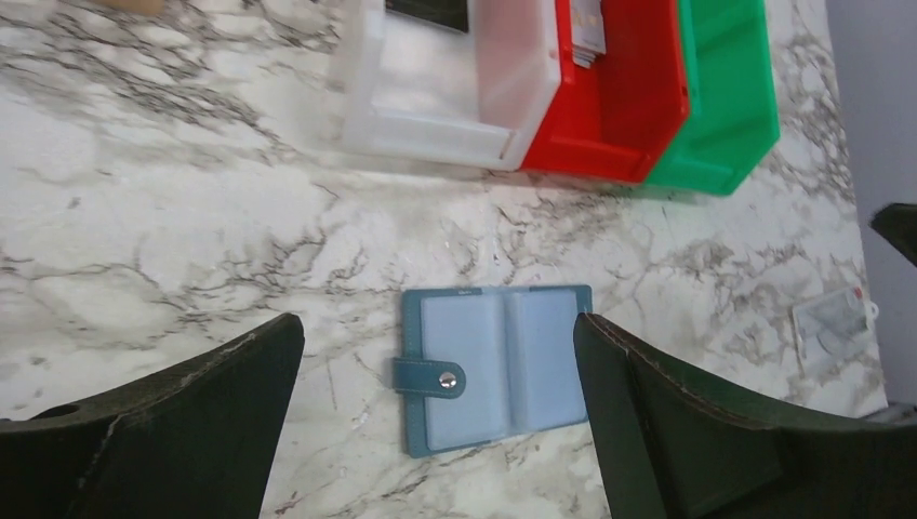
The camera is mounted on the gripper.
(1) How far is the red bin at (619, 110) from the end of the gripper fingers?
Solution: The distance separating the red bin at (619, 110) from the fingertips is 308 mm.
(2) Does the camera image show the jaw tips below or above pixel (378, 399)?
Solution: The jaw tips appear above pixel (378, 399) in the camera image.
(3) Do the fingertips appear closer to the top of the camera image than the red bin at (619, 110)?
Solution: Nope.
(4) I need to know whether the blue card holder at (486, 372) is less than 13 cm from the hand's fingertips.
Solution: Nope
